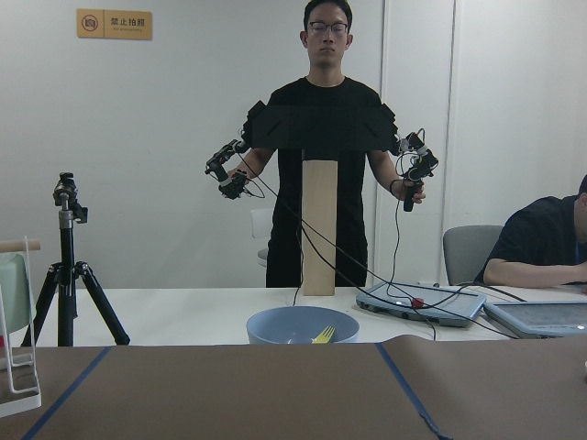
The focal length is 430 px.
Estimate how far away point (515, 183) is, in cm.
258.7
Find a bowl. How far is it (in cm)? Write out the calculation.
Position in the image: (294, 324)
Endpoints: (247, 324), (359, 324)
Size in the image = 359 - 247 = 112 px
Physical size ~ 19.5 cm
Depth = focal length * physical size / size in the image = 430 * 19.5 / 112 = 74.9 cm
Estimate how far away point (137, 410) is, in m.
0.459
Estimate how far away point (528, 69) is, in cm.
250.5
